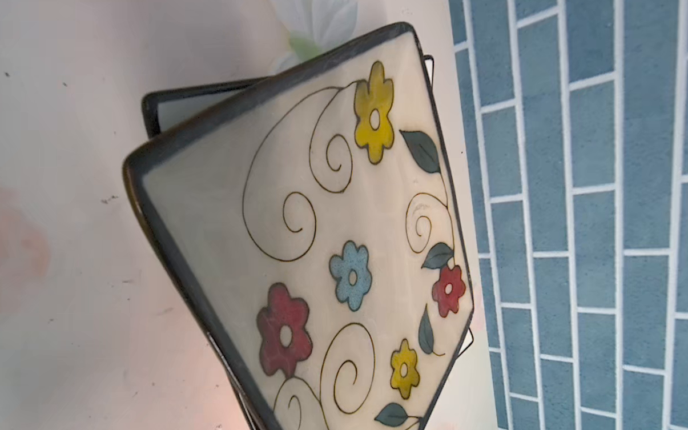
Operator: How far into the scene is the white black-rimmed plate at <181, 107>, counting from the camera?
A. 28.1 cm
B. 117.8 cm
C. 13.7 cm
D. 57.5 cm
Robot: C.
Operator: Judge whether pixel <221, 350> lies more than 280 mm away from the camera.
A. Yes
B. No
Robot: B.
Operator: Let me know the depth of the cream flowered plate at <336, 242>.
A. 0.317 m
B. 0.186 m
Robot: B.
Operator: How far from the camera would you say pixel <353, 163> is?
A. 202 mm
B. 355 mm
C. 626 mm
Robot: A.
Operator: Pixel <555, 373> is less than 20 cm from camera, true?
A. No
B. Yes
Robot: A.
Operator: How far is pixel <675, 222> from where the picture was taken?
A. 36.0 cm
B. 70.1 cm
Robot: A.
